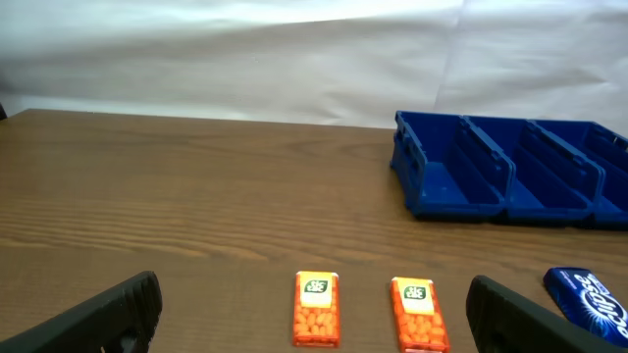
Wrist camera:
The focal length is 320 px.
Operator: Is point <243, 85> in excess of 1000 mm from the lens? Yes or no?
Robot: No.
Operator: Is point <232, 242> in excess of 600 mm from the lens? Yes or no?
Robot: No.
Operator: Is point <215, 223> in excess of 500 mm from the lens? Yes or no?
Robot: No.
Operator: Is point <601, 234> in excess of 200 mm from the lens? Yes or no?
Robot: Yes.
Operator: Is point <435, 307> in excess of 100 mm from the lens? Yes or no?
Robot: Yes.
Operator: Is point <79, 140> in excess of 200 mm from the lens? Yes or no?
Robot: Yes.
